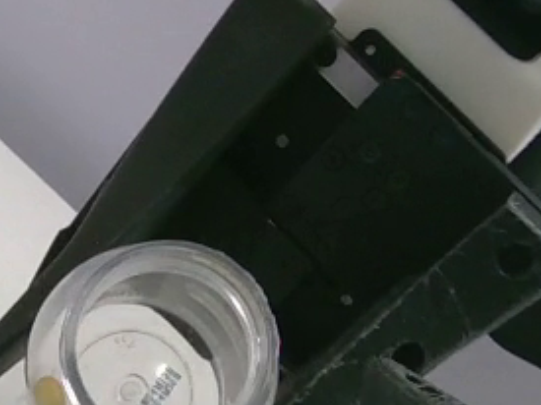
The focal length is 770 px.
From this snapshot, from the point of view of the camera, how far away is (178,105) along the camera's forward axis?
188mm

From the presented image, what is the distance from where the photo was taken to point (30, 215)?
23.73 inches

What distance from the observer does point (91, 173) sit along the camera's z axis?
2.257ft

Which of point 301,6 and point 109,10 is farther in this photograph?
point 109,10

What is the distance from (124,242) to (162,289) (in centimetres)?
5.0

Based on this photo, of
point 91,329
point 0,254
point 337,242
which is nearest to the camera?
point 91,329

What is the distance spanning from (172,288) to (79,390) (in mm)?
24

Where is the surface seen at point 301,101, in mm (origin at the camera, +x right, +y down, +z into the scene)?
(7, -26, 206)

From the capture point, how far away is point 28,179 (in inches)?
24.95

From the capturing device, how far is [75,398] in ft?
0.405

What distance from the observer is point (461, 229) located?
19.8cm

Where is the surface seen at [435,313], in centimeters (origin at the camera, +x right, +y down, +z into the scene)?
(3.8, 2.6, 18.4)

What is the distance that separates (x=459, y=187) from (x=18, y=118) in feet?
1.846

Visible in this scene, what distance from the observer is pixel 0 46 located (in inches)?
26.18

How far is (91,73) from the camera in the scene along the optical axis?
658 mm

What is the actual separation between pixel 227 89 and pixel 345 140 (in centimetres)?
3.4

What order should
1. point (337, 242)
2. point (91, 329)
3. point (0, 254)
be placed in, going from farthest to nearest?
point (0, 254)
point (337, 242)
point (91, 329)

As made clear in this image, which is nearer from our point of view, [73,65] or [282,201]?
[282,201]

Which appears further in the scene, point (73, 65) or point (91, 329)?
point (73, 65)

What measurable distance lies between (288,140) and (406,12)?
0.042 m

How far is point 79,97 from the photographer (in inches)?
26.25

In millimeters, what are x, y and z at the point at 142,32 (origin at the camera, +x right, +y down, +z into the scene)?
(-106, -138, 638)

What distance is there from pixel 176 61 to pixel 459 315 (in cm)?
49.2
